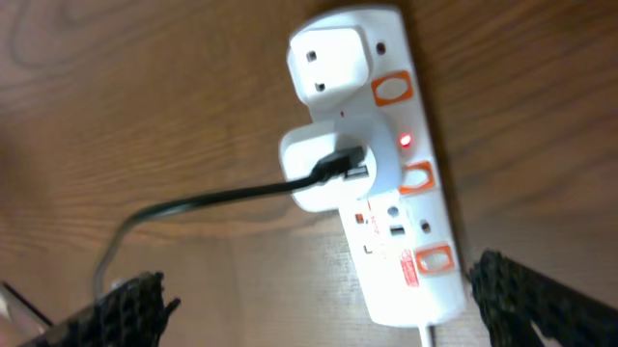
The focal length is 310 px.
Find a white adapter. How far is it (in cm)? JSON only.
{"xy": [352, 72], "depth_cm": 17.9}
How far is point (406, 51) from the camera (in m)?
0.17
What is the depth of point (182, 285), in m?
0.35
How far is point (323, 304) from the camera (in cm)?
27.4
